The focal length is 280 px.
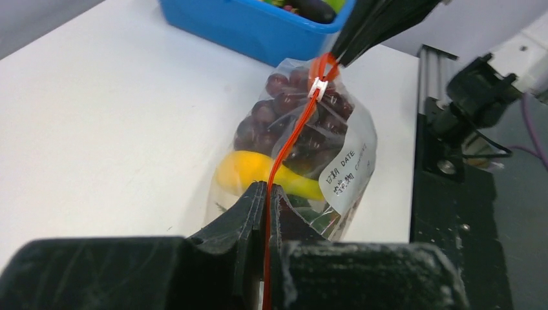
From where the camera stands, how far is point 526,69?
1.213 ft

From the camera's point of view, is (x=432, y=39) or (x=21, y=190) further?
(x=432, y=39)

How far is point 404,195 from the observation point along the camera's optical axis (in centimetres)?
43.5

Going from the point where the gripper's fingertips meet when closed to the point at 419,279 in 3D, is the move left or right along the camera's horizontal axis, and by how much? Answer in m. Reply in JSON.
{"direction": "right", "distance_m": 0.020}

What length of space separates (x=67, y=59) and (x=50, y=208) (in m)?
0.29

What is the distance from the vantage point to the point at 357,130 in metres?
0.21

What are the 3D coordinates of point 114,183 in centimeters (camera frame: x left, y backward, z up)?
(21.5, -36.6, -3.3)

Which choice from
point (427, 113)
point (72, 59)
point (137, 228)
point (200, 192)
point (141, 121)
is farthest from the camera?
point (427, 113)

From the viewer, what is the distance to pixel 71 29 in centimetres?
52.2

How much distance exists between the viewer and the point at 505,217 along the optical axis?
437 mm

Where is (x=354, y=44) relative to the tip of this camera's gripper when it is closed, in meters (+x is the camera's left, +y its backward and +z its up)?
(-0.063, -0.063, 0.103)

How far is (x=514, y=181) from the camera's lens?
1.595ft

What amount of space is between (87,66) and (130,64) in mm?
68

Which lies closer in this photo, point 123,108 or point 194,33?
point 123,108

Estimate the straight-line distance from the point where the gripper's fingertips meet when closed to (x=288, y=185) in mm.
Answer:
32

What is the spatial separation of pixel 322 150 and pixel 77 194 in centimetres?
32.7

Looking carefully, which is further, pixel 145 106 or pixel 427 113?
pixel 427 113

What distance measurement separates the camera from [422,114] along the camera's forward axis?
1.788 ft

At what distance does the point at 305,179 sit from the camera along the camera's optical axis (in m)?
0.18

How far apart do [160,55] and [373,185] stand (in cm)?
44.6

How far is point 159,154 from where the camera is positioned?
0.40 meters

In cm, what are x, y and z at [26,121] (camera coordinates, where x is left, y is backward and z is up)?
(35.8, -39.5, 5.2)

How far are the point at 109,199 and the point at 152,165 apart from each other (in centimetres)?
6.9

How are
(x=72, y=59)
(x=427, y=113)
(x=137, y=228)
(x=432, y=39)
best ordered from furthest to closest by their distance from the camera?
(x=432, y=39), (x=427, y=113), (x=72, y=59), (x=137, y=228)

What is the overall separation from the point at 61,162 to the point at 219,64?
306 mm

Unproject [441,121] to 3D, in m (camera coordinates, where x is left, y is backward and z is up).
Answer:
(-0.289, -0.491, 0.066)

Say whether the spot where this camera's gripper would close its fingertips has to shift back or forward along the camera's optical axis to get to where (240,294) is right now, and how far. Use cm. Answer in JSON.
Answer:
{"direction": "back", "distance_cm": 8.8}
